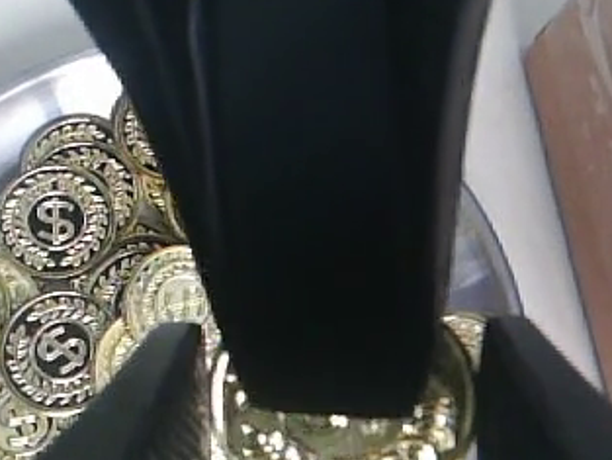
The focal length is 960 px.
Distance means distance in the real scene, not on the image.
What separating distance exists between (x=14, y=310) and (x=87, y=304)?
0.76 inches

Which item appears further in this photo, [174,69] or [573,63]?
[573,63]

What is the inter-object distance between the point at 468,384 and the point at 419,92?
0.181ft

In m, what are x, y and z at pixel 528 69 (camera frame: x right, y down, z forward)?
(0.076, -0.054, 0.323)

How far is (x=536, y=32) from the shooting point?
1.082 ft

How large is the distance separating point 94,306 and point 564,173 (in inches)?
5.96

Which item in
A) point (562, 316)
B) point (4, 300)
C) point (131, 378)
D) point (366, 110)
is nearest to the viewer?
point (366, 110)

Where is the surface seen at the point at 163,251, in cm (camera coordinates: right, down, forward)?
(-4.1, 0.6, 28.3)

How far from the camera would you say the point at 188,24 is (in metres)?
0.078

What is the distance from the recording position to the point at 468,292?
30.2 cm

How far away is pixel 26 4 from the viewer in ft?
0.993

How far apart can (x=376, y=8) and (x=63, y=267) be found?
0.224 m

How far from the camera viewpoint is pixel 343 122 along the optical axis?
8.0cm

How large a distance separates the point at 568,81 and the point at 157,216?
0.133 m

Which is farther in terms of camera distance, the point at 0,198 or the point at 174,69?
the point at 0,198

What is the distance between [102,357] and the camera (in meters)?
0.277

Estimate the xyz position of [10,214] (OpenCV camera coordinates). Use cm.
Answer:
(-8.5, -0.5, 28.2)

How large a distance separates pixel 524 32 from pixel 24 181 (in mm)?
173

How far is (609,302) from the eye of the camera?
29.4 cm

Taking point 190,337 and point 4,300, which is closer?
point 190,337

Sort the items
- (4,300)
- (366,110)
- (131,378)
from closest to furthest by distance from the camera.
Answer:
(366,110)
(131,378)
(4,300)

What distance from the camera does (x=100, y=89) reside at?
295 millimetres

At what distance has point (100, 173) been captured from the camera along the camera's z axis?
29.0 centimetres
